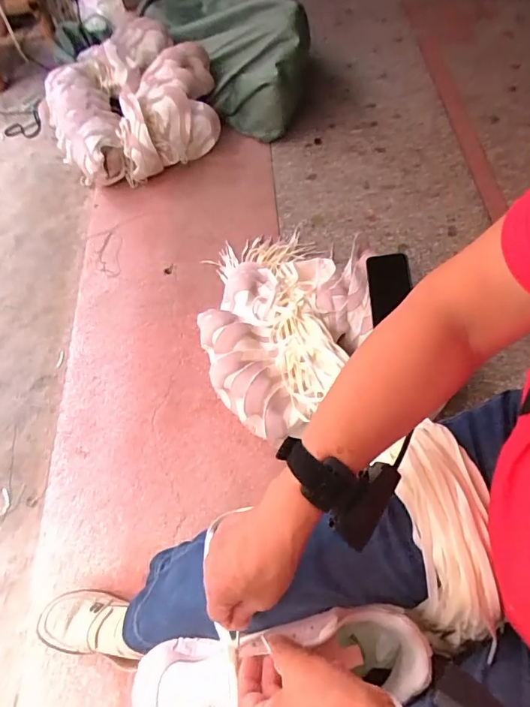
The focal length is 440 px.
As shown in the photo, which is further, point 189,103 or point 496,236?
point 189,103

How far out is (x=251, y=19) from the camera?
1307 mm

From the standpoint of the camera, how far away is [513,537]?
33.0cm

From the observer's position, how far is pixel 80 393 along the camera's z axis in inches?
38.09

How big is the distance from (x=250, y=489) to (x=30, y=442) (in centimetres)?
48.5

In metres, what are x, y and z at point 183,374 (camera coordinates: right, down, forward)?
(-0.179, 0.045, 0.972)

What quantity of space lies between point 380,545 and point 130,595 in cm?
56.7

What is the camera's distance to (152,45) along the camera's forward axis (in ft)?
4.387

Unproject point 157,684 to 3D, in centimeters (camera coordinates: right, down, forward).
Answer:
(-9.1, 28.0, 37.5)

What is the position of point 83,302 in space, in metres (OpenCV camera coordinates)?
(-0.447, -0.125, 1.092)

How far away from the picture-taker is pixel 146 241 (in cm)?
114.8

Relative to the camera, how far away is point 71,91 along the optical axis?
1208mm

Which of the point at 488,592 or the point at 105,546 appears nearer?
the point at 488,592

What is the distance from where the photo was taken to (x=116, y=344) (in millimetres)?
1025

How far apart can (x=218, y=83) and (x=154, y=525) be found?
118.6 cm

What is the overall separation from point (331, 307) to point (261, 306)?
0.141 m

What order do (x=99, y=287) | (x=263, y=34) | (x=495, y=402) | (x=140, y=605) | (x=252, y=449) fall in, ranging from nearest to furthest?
(x=495, y=402) < (x=140, y=605) < (x=252, y=449) < (x=99, y=287) < (x=263, y=34)

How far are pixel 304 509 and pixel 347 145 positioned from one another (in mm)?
1234

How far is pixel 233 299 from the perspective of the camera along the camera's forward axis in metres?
0.906

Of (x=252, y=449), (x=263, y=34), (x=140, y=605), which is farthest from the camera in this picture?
(x=263, y=34)

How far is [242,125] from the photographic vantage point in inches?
52.37

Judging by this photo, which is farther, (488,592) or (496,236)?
(488,592)

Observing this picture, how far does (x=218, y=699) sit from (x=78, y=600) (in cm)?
45.8
